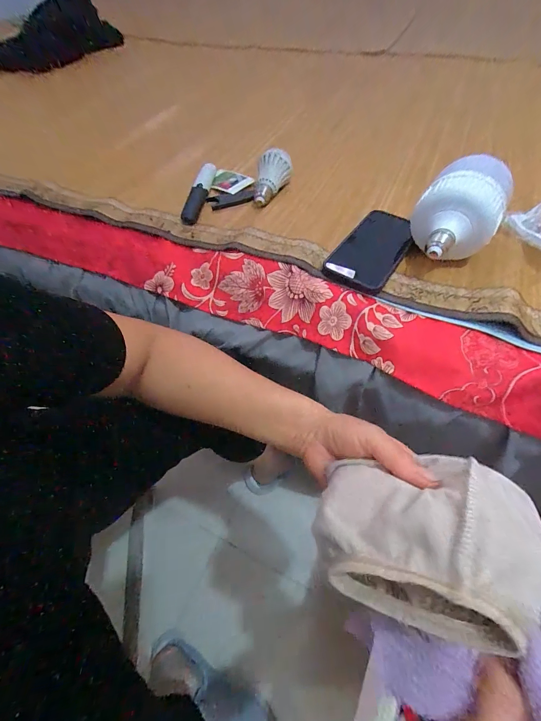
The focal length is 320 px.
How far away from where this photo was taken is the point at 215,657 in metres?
0.573

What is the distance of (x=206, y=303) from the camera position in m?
0.427

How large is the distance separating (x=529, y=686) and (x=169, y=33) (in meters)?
0.723

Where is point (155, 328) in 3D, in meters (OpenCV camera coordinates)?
(-0.124, -0.035, 0.343)

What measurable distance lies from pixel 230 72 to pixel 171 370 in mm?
487

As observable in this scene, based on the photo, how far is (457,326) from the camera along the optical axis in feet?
1.152

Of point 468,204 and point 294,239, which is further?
point 294,239

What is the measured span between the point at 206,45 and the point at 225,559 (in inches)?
33.98

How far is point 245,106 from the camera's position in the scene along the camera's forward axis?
584 mm

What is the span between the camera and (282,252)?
1.346 ft

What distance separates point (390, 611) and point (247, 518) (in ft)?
1.914

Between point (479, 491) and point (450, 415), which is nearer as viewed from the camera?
point (479, 491)

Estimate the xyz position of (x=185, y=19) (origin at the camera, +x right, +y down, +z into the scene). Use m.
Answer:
(-0.098, -0.391, 0.365)

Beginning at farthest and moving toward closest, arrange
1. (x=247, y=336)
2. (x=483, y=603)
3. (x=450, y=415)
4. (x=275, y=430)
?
(x=247, y=336), (x=450, y=415), (x=275, y=430), (x=483, y=603)

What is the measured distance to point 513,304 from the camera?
34.6cm

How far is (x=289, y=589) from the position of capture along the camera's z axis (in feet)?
2.091

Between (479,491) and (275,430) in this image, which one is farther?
(275,430)

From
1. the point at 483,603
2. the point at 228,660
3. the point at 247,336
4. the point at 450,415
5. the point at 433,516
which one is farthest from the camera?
the point at 228,660

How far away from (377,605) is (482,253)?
1.348 ft

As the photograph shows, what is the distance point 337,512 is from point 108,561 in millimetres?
654

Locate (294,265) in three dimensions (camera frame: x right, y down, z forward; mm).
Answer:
(30, -118, 396)

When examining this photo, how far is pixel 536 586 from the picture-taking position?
0.493 ft

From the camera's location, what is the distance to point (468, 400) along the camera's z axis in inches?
12.91
